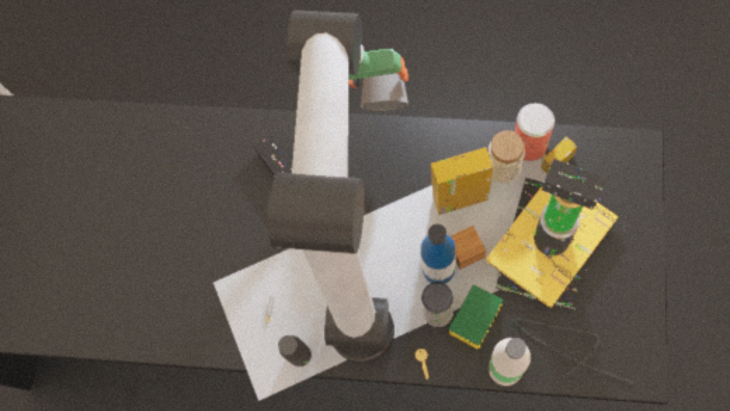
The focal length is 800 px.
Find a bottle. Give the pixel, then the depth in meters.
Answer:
[294,351], 1.343 meters

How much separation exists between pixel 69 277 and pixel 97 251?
0.068 meters

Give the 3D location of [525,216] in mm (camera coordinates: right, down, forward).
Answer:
(296, 21, 1465)

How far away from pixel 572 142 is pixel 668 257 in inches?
37.77

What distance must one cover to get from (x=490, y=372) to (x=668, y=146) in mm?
1296

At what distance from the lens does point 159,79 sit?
2.618 m

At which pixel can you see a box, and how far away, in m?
(461, 181), 1.376 m

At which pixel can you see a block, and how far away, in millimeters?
(468, 247), 1434 millimeters

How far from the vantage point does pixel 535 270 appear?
4.693 ft

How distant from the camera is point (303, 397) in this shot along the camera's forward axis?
88.23 inches

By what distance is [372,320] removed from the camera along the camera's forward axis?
4.306 ft

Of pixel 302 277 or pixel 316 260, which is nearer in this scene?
pixel 316 260

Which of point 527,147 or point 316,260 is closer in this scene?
point 316,260

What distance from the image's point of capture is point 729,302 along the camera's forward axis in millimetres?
2207

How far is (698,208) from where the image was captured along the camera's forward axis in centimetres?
230.3

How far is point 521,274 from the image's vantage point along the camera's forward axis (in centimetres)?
143.1

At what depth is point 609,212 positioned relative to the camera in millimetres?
1451

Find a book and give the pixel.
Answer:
(542, 267)

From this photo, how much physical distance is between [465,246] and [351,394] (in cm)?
94.0

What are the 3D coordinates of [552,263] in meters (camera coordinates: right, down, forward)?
(0.338, 0.104, 1.432)
